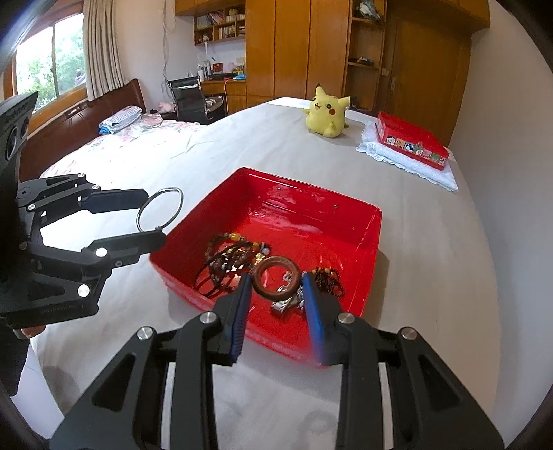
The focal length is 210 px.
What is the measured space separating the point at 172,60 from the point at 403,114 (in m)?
3.094

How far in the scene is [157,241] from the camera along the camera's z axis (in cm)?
13.1

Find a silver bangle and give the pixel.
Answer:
[161, 208]

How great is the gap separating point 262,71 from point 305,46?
0.563m

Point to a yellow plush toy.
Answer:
(327,113)

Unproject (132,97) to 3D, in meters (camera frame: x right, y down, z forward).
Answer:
(-1.746, -1.556, 1.740)

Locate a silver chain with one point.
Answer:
(295, 300)

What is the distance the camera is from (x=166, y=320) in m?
0.232

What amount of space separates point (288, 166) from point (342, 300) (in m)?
0.335

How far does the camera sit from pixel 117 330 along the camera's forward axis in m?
0.207

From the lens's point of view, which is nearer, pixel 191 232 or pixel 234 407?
pixel 234 407

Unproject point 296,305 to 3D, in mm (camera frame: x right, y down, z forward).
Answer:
(24, 98, 254)

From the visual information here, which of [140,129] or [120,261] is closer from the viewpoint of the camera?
[120,261]

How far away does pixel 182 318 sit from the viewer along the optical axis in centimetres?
23.7

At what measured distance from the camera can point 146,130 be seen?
164.4 centimetres

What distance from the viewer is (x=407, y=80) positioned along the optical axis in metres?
1.604

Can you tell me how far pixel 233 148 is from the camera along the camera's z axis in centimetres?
55.1

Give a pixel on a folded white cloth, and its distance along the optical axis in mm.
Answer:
(415, 166), 508 mm

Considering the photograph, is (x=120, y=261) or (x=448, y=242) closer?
(x=120, y=261)

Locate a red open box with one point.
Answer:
(366,222)

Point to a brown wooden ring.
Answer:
(277,277)

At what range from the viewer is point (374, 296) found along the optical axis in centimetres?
26.3

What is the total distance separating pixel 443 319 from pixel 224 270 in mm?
341
